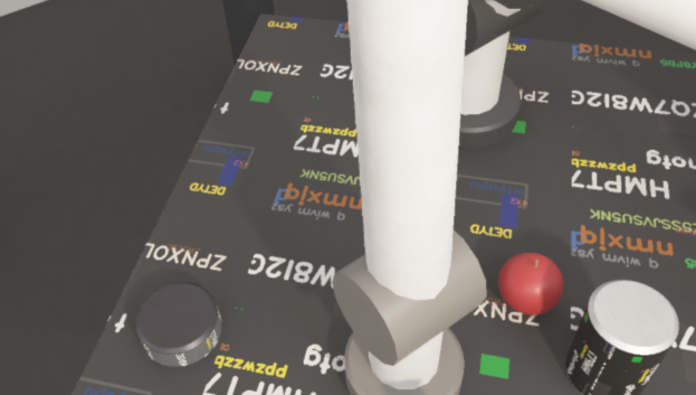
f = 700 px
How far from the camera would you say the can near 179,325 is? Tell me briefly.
Roughly 71.3cm from the viewpoint.
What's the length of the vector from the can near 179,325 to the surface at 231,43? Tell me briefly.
Close to 151.3cm.
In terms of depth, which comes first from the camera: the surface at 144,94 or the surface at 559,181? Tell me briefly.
Pretty sure it's the surface at 559,181.
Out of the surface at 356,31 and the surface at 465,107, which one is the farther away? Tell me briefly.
The surface at 465,107 is deeper.
